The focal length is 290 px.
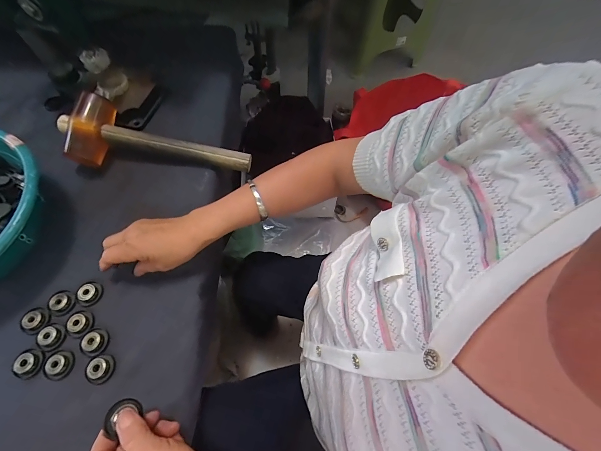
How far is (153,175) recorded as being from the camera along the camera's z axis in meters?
0.474

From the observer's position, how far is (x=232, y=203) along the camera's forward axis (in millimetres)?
375

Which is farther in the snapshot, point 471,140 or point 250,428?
point 250,428

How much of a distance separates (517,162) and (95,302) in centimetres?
47.8

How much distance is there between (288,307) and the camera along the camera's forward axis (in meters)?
0.478

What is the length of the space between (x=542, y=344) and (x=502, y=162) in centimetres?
11.1

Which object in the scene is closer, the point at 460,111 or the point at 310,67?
the point at 460,111

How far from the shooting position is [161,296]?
39.5 cm

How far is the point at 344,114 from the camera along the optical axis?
92.9 cm

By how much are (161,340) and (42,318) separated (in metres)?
0.154

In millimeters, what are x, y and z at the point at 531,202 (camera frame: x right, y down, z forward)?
(138, -14, 171)

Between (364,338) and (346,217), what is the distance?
0.774 metres

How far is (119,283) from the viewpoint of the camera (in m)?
0.395

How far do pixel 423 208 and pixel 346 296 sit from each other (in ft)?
0.360

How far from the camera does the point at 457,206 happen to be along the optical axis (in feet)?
0.684

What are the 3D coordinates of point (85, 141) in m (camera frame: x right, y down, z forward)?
(-0.334, -0.131, 0.447)

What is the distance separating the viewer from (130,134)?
0.453 metres

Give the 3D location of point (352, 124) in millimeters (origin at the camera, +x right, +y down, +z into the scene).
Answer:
(175, -340, 965)

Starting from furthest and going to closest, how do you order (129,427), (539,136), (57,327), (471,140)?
(57,327) > (129,427) > (471,140) > (539,136)

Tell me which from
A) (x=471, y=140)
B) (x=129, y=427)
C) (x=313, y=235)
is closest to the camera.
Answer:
(x=471, y=140)

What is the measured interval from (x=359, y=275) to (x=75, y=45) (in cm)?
56.3

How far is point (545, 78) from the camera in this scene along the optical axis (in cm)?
18.5

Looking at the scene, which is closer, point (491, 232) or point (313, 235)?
point (491, 232)
